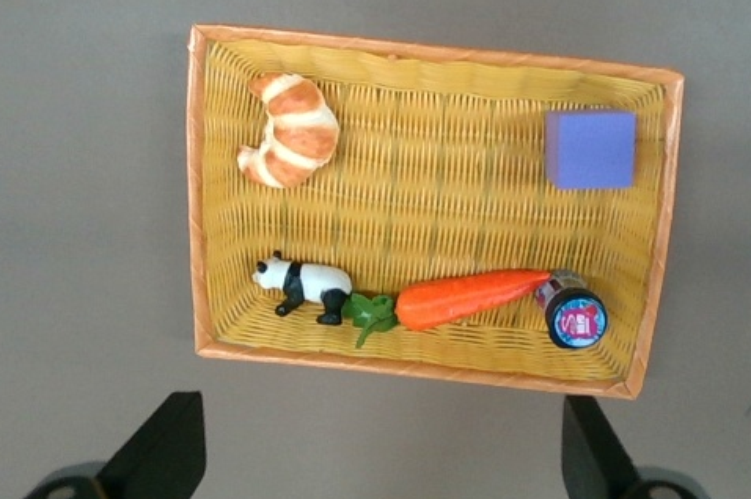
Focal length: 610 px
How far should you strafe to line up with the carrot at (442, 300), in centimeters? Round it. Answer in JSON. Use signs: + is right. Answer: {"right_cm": 3}
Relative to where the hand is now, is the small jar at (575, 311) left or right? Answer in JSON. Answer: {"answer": "right"}
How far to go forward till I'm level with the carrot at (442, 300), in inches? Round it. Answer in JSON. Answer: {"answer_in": 15}
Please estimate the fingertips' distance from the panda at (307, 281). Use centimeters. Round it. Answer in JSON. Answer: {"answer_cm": 39}
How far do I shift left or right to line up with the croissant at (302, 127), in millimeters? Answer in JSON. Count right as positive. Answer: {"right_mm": -88}
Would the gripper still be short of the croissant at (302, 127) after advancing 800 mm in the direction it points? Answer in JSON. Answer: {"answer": false}
